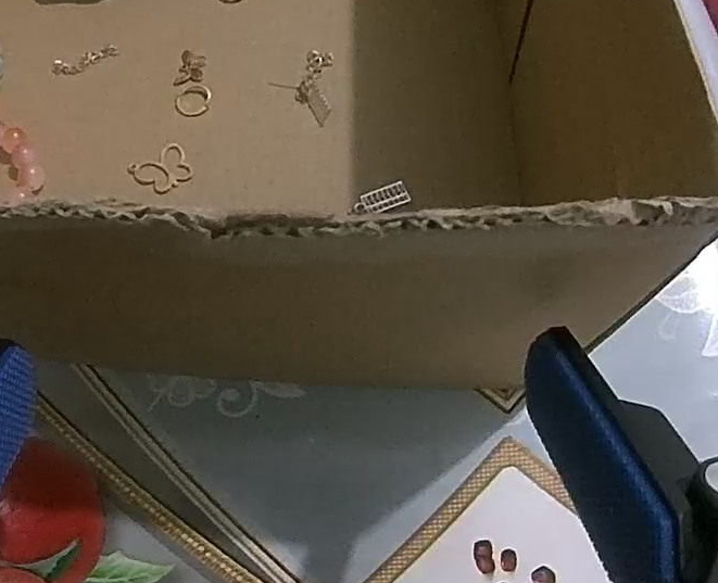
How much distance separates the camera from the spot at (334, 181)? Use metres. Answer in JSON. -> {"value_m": 0.218}
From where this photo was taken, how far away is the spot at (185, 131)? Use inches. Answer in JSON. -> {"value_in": 8.9}
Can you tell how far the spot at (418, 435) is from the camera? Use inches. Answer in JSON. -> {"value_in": 7.4}
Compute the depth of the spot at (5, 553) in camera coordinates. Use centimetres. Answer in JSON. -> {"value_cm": 16.9}
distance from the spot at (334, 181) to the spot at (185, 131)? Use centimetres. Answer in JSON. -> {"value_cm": 5.7}
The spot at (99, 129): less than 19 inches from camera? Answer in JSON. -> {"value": true}
